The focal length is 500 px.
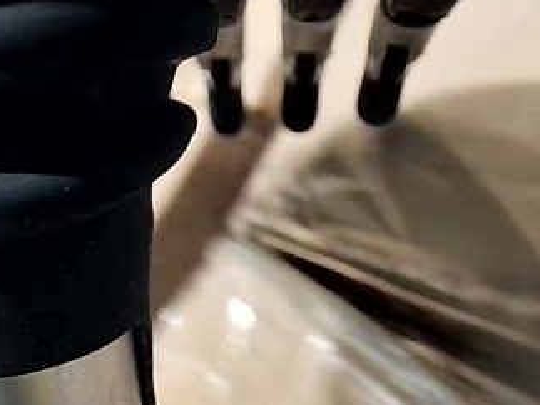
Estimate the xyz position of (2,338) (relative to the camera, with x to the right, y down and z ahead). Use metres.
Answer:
(-0.037, 0.019, 0.067)

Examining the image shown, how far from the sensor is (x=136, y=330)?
80 mm

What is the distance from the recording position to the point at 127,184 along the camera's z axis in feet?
0.197

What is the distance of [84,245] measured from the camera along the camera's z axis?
65mm

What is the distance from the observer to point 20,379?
0.071 metres

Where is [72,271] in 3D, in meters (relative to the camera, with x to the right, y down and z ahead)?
(-0.026, 0.009, 0.065)

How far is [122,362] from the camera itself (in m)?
0.079

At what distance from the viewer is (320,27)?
0.447ft

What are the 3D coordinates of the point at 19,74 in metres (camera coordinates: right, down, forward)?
(-0.025, -0.013, 0.048)

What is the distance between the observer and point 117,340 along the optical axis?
0.076 m

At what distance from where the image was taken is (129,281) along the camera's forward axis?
74mm

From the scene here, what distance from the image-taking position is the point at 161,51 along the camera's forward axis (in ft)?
0.190
